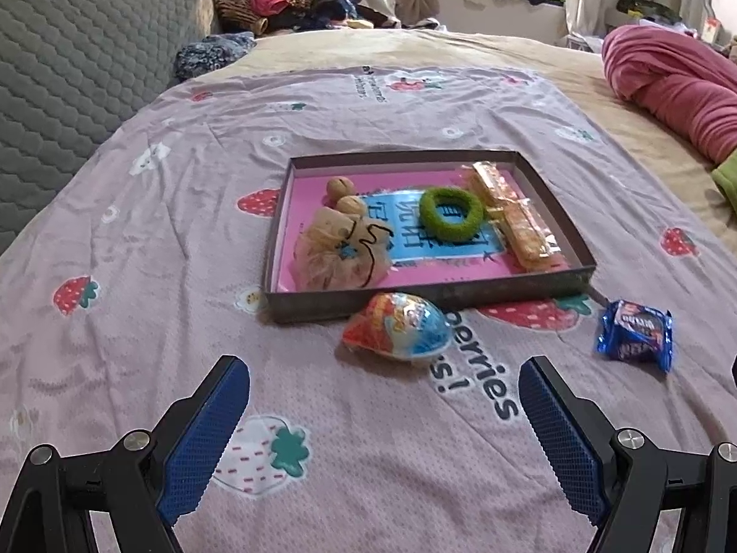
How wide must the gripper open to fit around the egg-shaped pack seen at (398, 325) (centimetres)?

About 4.7 cm

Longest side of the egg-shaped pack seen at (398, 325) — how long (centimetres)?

About 7.2 cm

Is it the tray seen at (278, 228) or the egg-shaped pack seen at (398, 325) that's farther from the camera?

The tray

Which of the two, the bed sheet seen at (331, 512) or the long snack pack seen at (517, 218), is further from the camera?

The long snack pack

